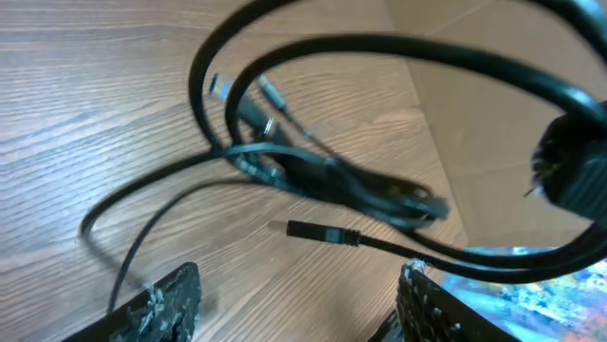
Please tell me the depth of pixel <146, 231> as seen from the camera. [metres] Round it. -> About 0.36 metres from the camera.
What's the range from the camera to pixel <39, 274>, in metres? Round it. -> 0.29 metres.
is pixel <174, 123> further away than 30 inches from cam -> no
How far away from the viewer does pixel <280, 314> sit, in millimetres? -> It's roughly 450 millimetres from the lens.
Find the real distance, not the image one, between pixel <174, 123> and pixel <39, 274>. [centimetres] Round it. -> I get 21 centimetres.
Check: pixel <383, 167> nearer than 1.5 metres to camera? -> yes
